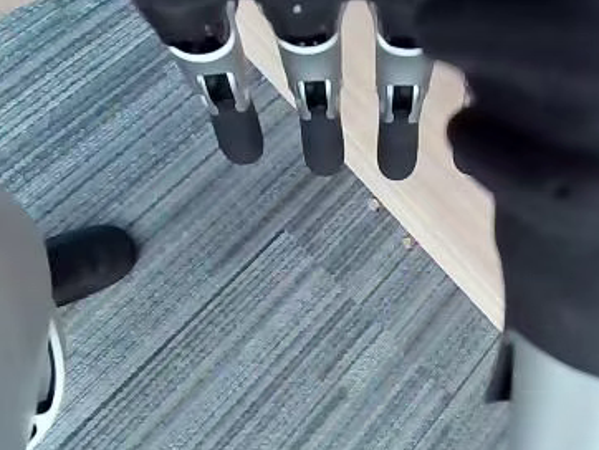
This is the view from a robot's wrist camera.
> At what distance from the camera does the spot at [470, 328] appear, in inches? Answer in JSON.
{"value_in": 25.5}
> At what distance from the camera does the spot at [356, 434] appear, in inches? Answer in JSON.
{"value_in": 23.4}
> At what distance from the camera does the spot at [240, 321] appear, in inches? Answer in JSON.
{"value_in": 23.1}
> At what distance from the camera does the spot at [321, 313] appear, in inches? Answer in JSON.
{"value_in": 23.9}
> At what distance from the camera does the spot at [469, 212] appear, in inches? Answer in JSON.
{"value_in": 23.8}
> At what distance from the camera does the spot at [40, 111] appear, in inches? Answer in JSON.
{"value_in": 22.7}
